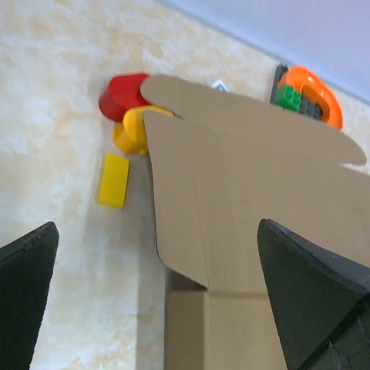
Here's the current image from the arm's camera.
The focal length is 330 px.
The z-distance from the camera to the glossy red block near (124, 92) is 33.2 cm.
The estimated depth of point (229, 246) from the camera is 30.5 cm.
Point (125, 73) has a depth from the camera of 38.1 cm.
